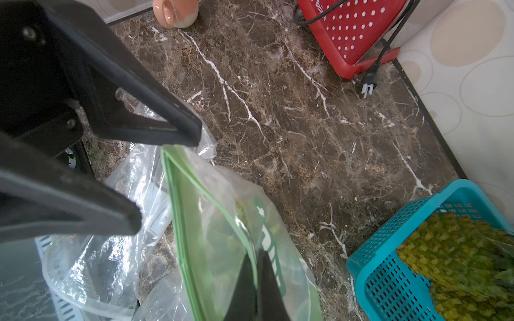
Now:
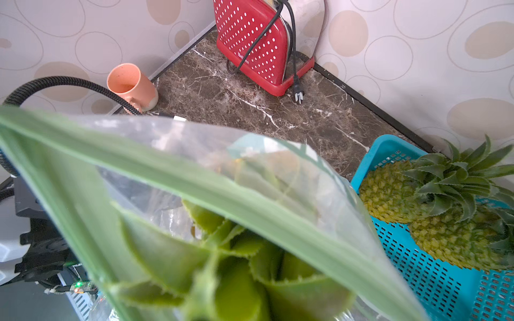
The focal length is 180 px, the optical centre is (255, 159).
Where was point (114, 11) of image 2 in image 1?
out of view
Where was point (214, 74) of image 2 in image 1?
[274, 17]
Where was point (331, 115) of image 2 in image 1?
[393, 126]
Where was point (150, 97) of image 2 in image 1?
[188, 11]
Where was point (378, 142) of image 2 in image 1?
[456, 186]
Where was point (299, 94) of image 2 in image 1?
[370, 86]
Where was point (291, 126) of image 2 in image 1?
[343, 120]
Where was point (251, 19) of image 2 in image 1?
out of view
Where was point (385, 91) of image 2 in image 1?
[467, 125]
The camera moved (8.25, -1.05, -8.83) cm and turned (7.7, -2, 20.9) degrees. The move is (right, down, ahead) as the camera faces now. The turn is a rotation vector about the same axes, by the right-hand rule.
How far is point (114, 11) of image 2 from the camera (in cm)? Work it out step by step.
Same point in image 1: out of view, so can't triangulate
Estimated depth ≈ 45.2 cm
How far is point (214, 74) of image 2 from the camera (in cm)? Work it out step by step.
Same point in image 1: (274, 17)
Lens distortion: small, but non-square pixels can throw off triangulation
Estimated depth ≈ 56.5 cm
